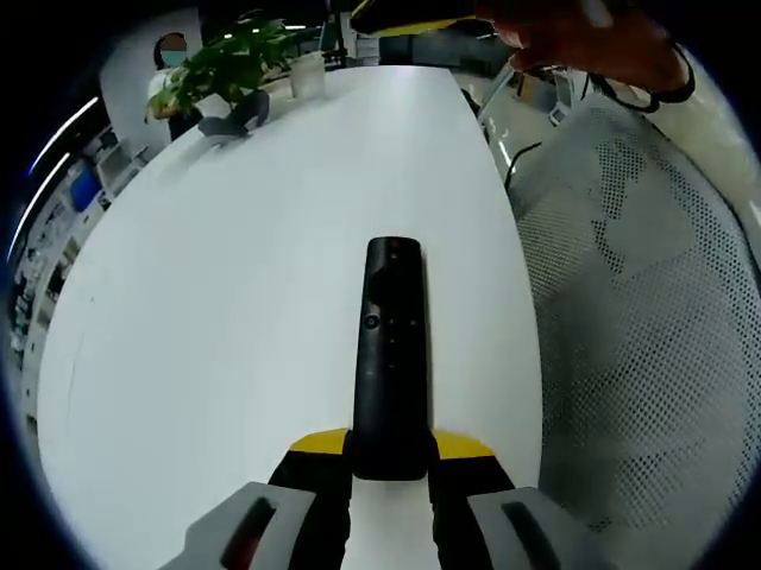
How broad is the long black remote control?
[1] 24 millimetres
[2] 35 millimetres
2
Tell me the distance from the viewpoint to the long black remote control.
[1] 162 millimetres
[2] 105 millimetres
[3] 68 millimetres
2
